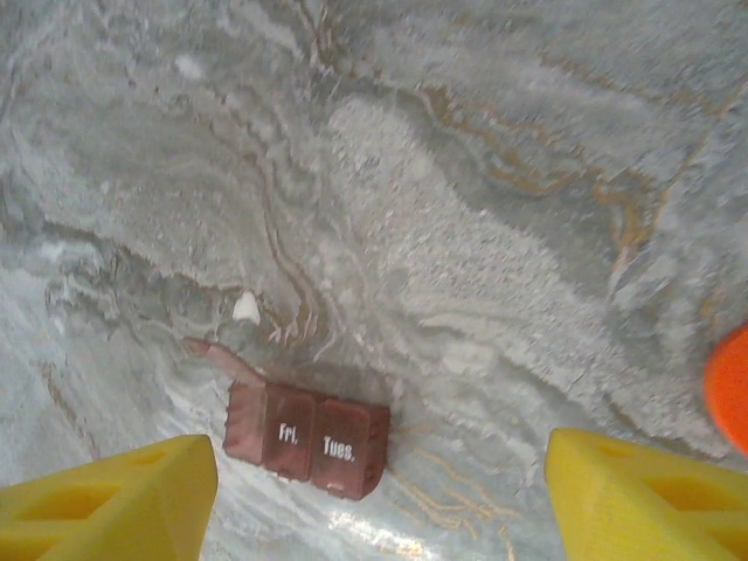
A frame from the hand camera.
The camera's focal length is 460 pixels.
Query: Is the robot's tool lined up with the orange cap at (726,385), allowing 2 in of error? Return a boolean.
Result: False
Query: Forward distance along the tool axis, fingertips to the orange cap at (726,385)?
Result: 4.7 cm.
